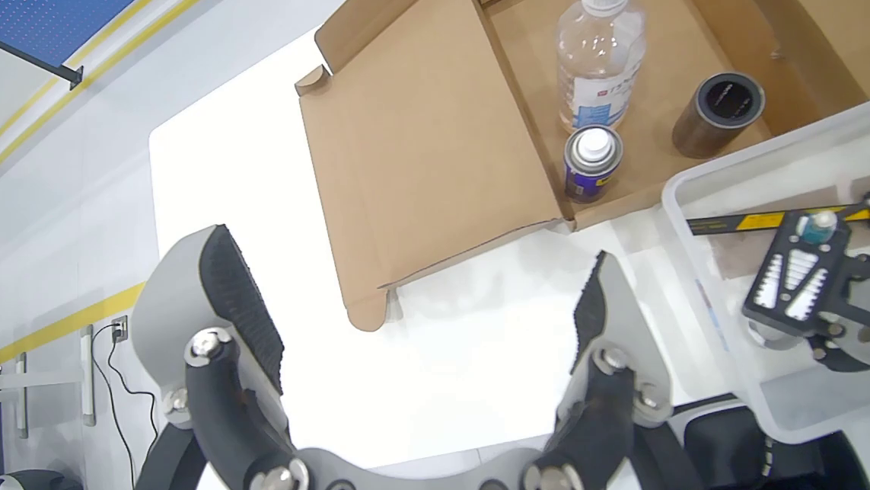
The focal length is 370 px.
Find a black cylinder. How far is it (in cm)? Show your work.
Location: (721, 113)
Opposite edges: (695, 92), (735, 137)
Size in pixels = sqrt((735 - 695)^2 + (137 - 92)^2) = 60 px
Real size: about 5.0 cm
Distance = focal length * real size / size in pixels = 370 * 5.0 / 60 = 30.8 cm
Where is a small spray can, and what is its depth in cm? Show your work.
Location: (594, 164)
Opposite edges: (564, 164), (619, 164)
Size in pixels = 619 - 564 = 55 px
Real size: about 4.2 cm
Distance = focal length * real size / size in pixels = 370 * 4.2 / 55 = 28.3 cm
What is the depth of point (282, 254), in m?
0.49
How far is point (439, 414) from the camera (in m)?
0.40
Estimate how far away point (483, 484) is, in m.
0.06
